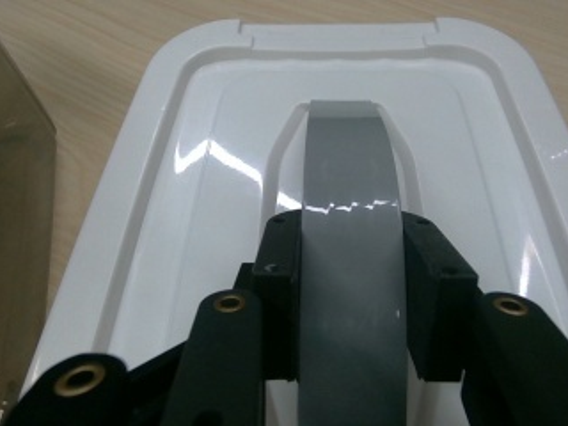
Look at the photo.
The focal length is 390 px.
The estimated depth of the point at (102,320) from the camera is 5.4 inches.
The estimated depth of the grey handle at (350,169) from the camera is 4.1 inches.
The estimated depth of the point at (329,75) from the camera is 8.4 inches.
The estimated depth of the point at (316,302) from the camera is 3.4 inches.
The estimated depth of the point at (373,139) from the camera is 4.6 inches.
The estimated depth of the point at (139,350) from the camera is 5.4 inches.
